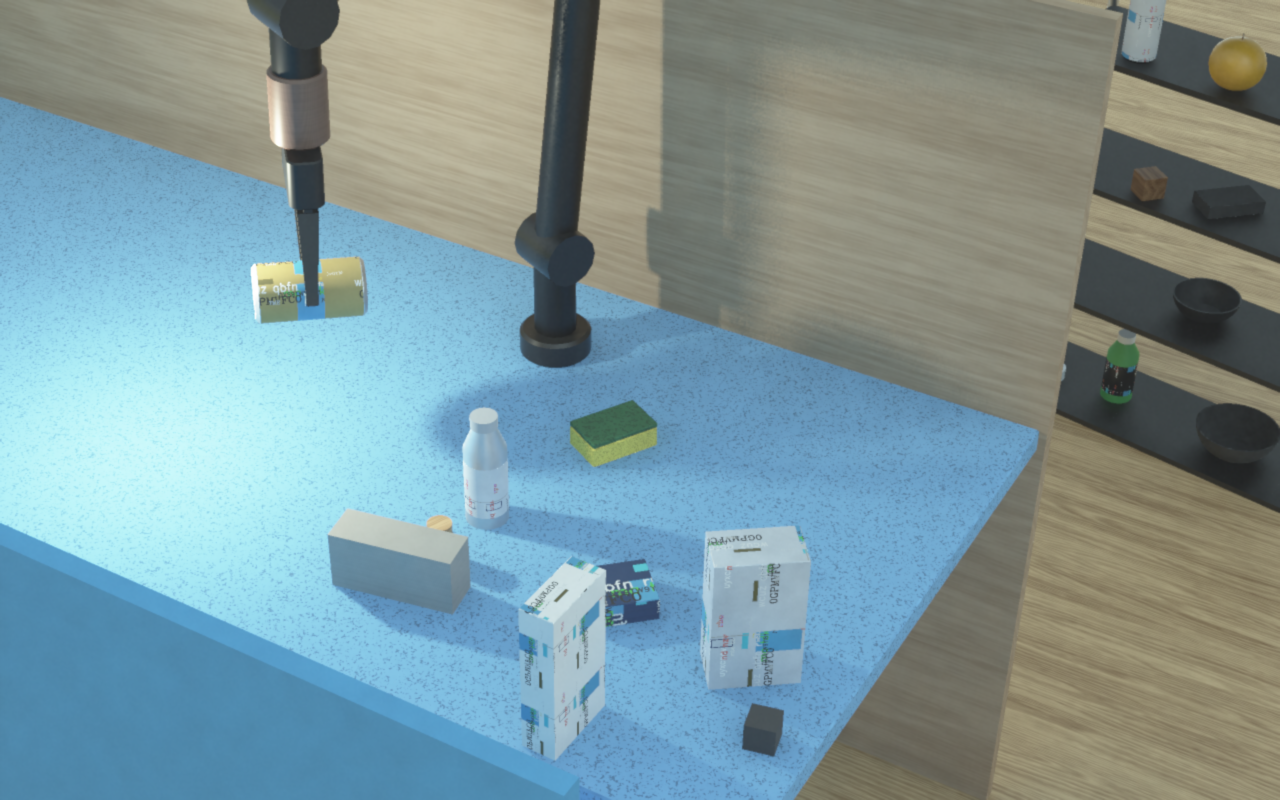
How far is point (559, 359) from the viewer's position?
2.385 meters

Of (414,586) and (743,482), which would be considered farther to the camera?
(743,482)

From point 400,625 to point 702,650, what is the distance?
1.028 feet

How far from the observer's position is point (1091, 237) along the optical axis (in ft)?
12.819

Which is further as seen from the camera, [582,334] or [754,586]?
[582,334]

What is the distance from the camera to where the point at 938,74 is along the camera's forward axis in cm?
213.6

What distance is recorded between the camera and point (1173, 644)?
2923 millimetres

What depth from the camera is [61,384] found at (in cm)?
235.2

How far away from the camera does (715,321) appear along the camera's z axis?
2475 millimetres

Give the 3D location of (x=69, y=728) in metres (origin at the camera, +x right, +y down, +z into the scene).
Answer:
(-0.473, 0.272, 1.619)

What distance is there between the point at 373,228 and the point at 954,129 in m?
0.877

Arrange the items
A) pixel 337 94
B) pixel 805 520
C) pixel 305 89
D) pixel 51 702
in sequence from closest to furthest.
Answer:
pixel 51 702 → pixel 305 89 → pixel 805 520 → pixel 337 94

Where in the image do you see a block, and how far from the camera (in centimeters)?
[399,560], 200.6 centimeters

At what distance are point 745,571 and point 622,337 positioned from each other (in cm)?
66.0

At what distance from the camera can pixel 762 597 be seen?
187.5 cm

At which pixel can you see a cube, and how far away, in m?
(762, 729), 1.849 m

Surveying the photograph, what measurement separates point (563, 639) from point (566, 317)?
674 mm

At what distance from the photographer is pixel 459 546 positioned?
2.007 m

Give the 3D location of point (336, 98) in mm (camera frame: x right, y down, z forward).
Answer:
(-407, -404, 2616)
